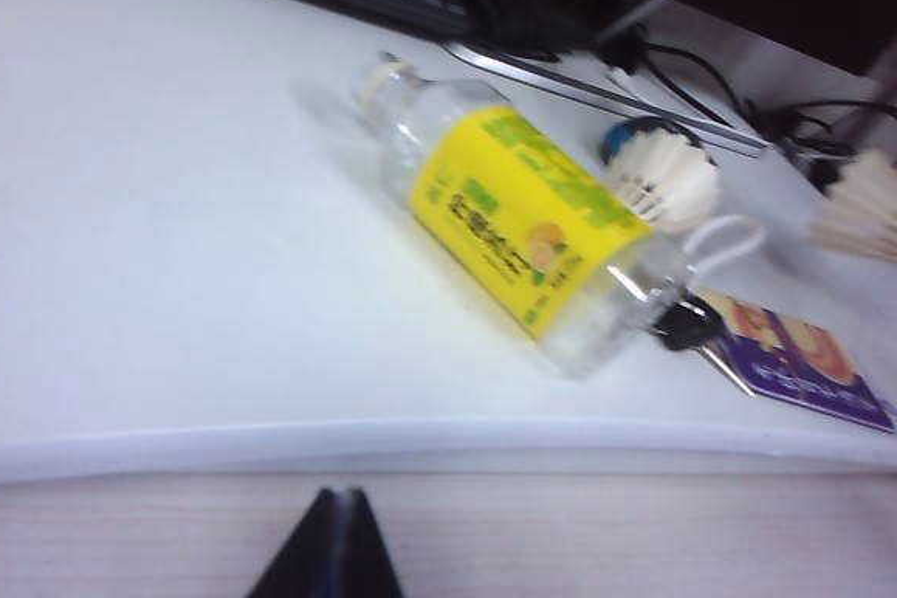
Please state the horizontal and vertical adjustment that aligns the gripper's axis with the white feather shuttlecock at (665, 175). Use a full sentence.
To center the white feather shuttlecock at (665, 175) on the tool axis, the gripper moves 132 mm to the right and 68 mm down.

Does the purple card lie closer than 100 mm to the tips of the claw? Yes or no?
No.

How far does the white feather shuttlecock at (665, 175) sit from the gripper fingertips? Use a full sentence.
The Euclidean distance from the gripper fingertips to the white feather shuttlecock at (665, 175) is 297 mm.

